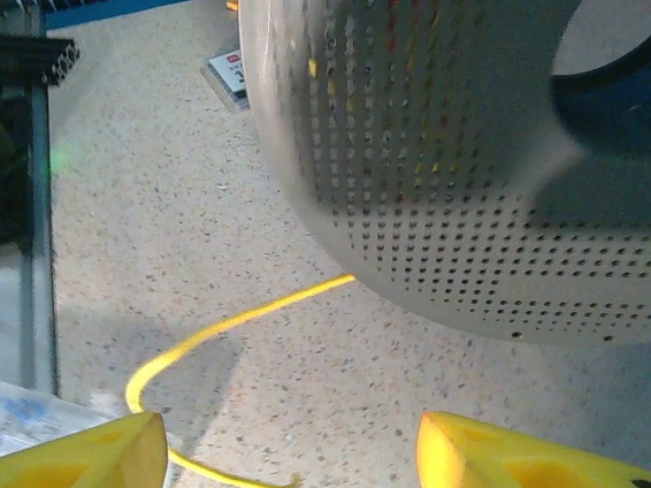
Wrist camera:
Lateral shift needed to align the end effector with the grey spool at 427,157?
3.6 cm right
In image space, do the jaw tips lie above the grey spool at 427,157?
no
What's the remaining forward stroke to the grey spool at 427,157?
5.0 cm
